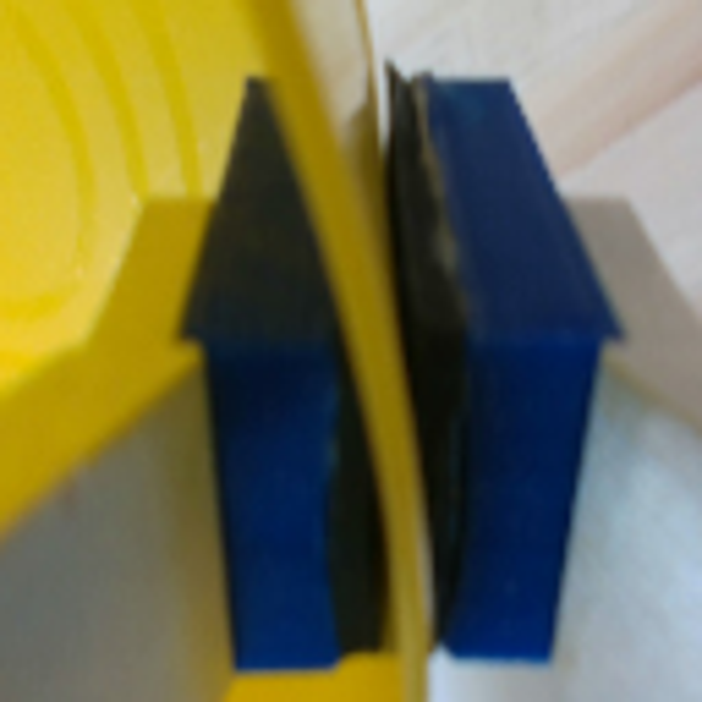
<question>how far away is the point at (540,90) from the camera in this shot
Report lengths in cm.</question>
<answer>26.2 centimeters.</answer>
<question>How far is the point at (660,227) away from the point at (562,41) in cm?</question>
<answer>8.1 centimeters.</answer>
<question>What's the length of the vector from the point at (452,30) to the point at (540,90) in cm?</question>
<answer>4.0 centimeters.</answer>
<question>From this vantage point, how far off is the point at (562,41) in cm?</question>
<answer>25.3 centimeters.</answer>
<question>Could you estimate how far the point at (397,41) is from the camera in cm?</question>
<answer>25.0 centimeters.</answer>
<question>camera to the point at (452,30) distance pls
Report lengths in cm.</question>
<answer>24.9 centimeters.</answer>
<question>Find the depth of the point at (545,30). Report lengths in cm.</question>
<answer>25.1 centimeters.</answer>
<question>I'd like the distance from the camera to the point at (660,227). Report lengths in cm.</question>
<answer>29.2 centimeters.</answer>
